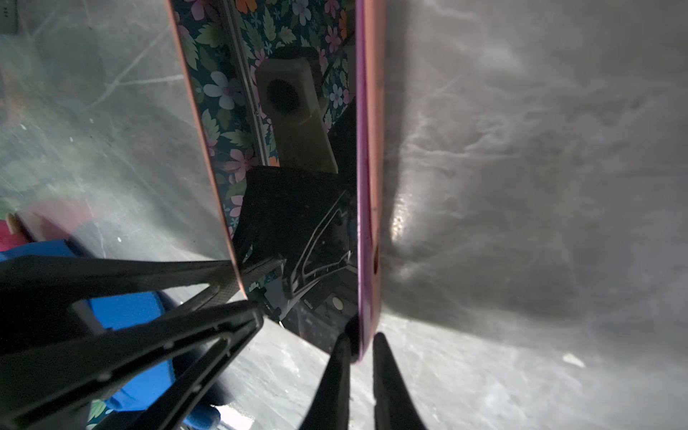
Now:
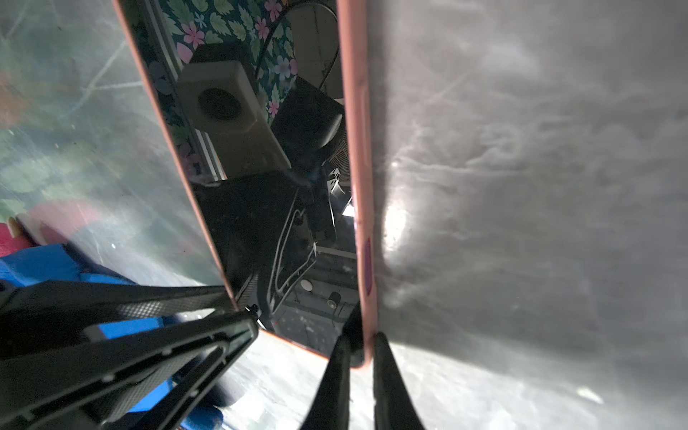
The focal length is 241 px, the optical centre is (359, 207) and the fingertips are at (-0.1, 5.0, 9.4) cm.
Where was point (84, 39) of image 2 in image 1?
[114, 38]
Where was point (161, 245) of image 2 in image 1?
[170, 236]
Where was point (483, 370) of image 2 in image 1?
[479, 343]
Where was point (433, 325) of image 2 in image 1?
[434, 301]
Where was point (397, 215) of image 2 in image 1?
[402, 198]
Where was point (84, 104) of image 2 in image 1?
[105, 98]
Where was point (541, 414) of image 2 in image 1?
[531, 383]
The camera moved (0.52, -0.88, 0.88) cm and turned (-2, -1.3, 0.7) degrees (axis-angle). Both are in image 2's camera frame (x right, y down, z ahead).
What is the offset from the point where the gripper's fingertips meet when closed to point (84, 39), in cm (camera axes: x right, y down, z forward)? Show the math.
In image 1: (114, 38)
Lens distortion: small
Without the rotation = (114, 38) rotated by (2, 1.3, -0.7) degrees = (117, 32)
Shift in x = 117 - 84 = 33 px
Pixels from centre = 117 - 359 = -242 px
Depth = (focal length * move right - pixels from centre * move ahead) / shift = (241 * 0.52 - (-242) * 0.88) / 33 = (125.32 - (-212.96)) / 33 = 338.28 / 33 = 10.3 cm
Right of the camera: about -11.8 cm
Down from the camera: about -6.8 cm
From the fingertips = (right, down, depth) - fingertips = (-11.8, -6.8, 10.3) - (-0.1, 5.0, 9.4) = (-11.7, -11.8, 0.9) cm
Is that point where the fingertips would close? no
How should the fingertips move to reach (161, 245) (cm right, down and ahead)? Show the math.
In image 1: (170, 236)
Lens distortion: small
Without the rotation = (170, 236) rotated by (2, 1.3, -0.7) degrees = (180, 229)
Shift in x = 180 - 161 = 19 px
Pixels from centre = 180 - 359 = -179 px
Depth = (focal length * move right - pixels from centre * move ahead) / shift = (241 * 0.52 - (-179) * 0.88) / 19 = (125.32 - (-157.52)) / 19 = 282.84 / 19 = 14.9 cm
Right of the camera: about -12.3 cm
Down from the camera: about 2.2 cm
From the fingertips = (right, down, depth) - fingertips = (-12.3, 2.2, 14.9) - (-0.1, 5.0, 9.4) = (-12.2, -2.8, 5.5) cm
Is that point where the fingertips would close? no
